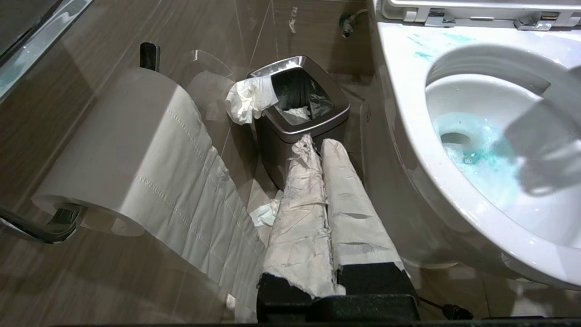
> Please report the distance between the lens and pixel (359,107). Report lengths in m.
1.025m
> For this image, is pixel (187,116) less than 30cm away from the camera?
yes
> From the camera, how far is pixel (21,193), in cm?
20.3cm
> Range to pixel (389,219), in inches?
28.9in
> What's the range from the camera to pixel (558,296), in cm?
69.1cm
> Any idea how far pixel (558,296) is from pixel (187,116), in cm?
91.4cm
